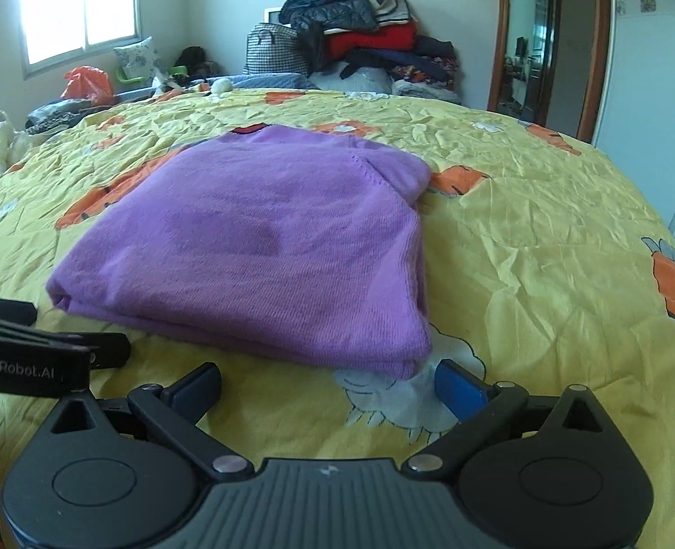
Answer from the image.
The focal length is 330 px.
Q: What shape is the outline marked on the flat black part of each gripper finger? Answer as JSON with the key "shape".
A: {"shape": "oval"}
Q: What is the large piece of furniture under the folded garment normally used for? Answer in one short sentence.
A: It is normally used for sleeping on.
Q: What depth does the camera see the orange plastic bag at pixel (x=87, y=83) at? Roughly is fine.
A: The orange plastic bag at pixel (x=87, y=83) appears at a camera distance of 109 cm.
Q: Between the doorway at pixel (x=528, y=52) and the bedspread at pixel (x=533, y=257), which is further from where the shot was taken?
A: Measured from the camera, the farther of the bedspread at pixel (x=533, y=257) and the doorway at pixel (x=528, y=52) is the doorway.
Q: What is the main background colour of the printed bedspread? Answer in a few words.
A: Yellow
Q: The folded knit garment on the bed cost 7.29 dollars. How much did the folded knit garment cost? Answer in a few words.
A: 7.29 dollars
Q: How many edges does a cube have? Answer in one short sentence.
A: A cube has twelve edges.
